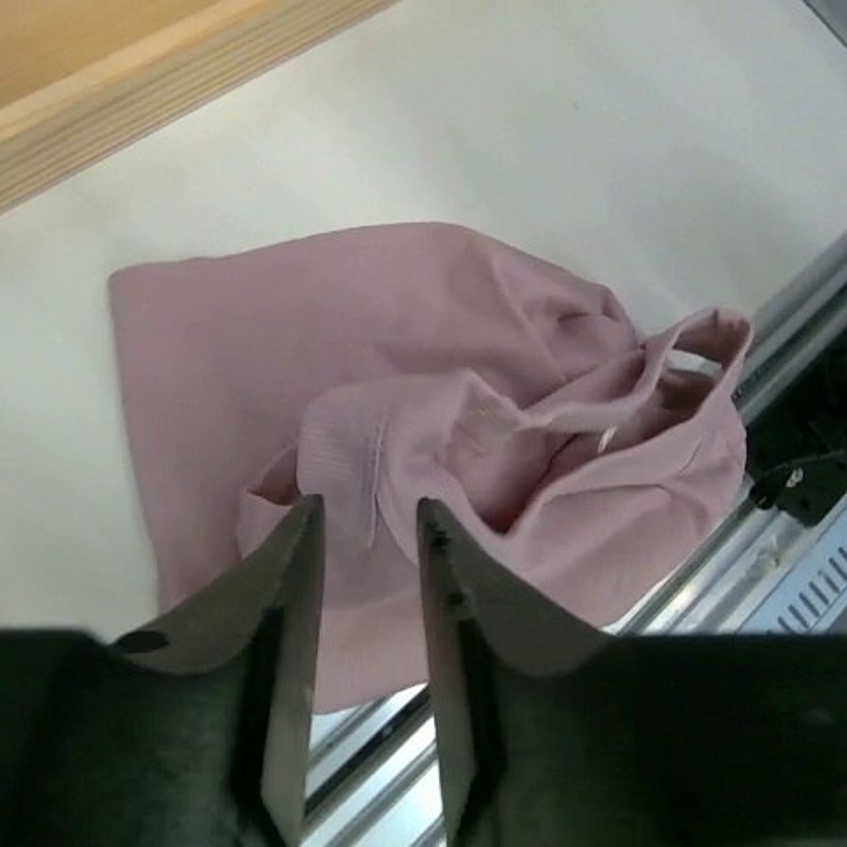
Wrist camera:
**Question:** Estimate how much forward motion is left before the fingertips come level with the pale pink garment at (376, 369). Give it in mm. A rough figure will do.
**Answer:** 198

